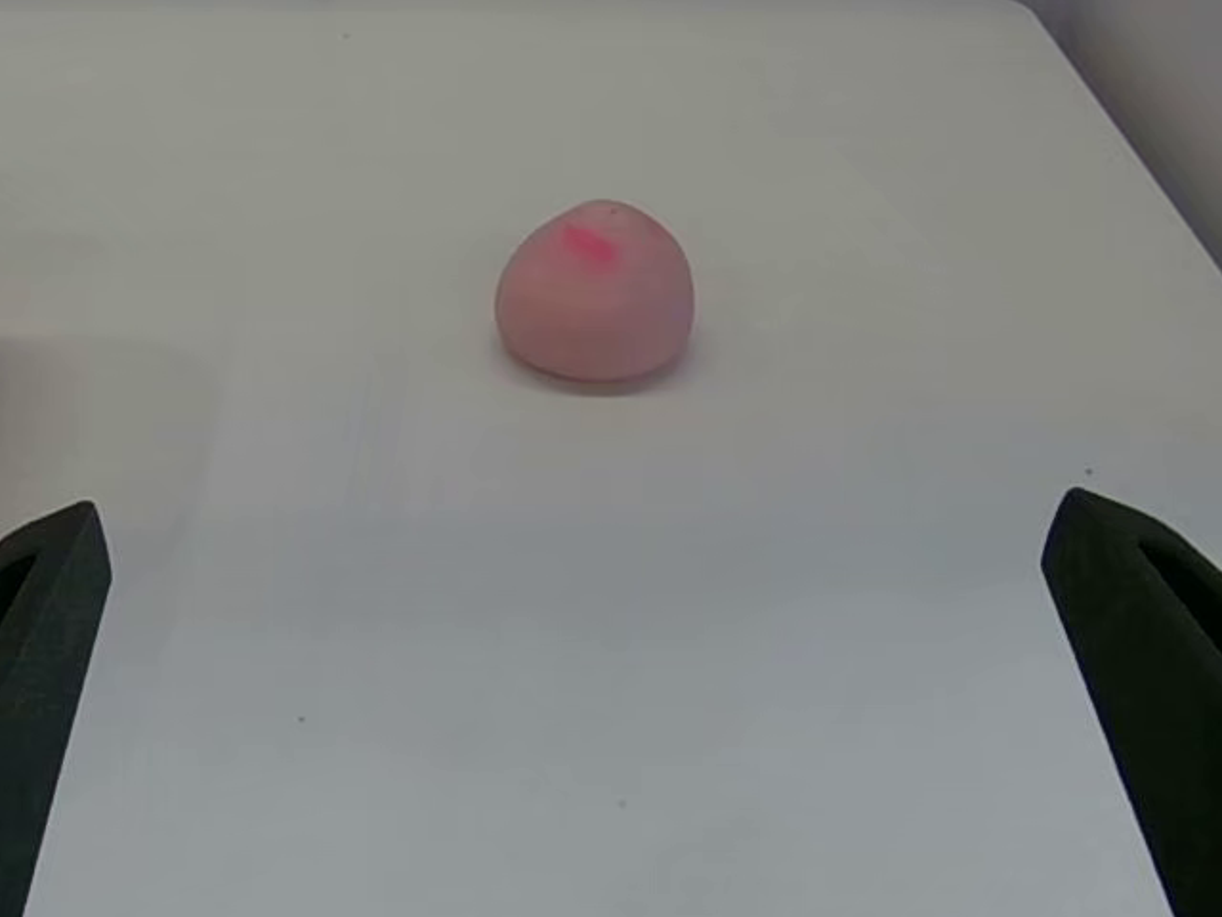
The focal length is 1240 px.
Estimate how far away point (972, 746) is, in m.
0.299
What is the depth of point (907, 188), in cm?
48.0
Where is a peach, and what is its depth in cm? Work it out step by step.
Location: (592, 291)
Edge pixels: (495, 294), (695, 294)
Apparent size = 695 - 495 = 200 px
Actual size ≈ 6.3 cm
Depth = focal length × actual size / apparent size = 1240 × 6.3 / 200 = 39.1 cm
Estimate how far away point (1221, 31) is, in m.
0.474
